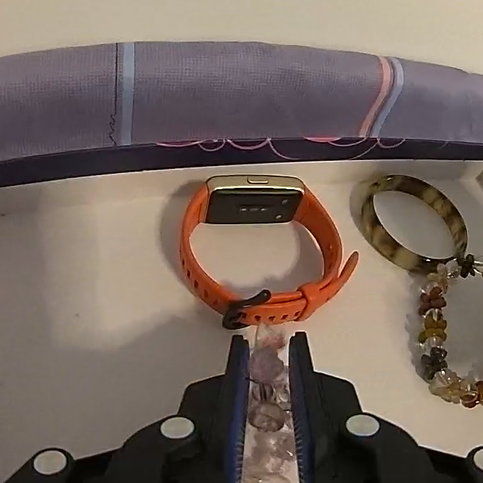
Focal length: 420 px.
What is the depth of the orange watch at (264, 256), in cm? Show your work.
Actual size ~ 6.6 cm
Endpoints: (206, 182), (309, 314)
Size in pixels = sqrt((309 - 206)**2 + (314 - 182)**2) = 167 px
Depth = focal length * actual size / size in pixels = 420 * 6.6 / 167 = 16.6 cm
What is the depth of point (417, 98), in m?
0.270
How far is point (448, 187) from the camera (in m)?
0.241
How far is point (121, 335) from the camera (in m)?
0.142
